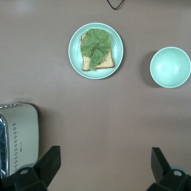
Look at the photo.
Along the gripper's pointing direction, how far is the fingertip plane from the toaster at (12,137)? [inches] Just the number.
11.3

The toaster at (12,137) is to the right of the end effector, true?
No

